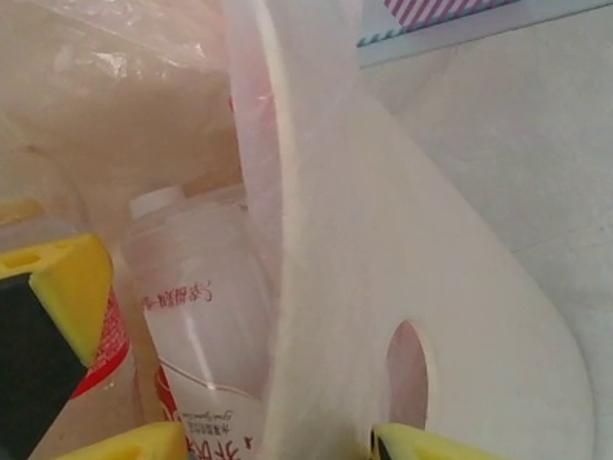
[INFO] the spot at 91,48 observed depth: 21.5 cm
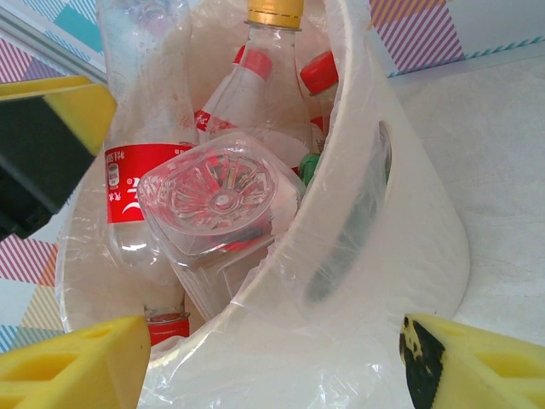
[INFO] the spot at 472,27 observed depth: 39.7 cm
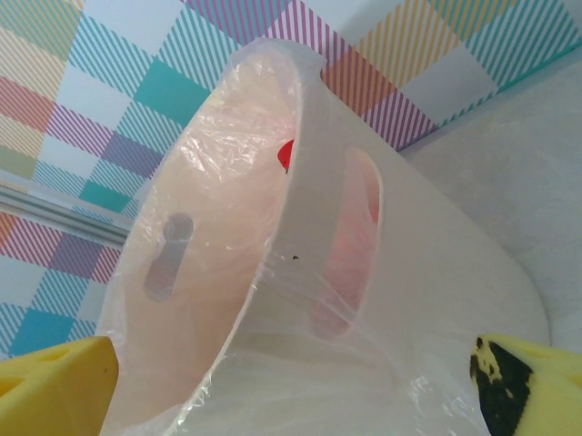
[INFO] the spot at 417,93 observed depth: 46.3 cm
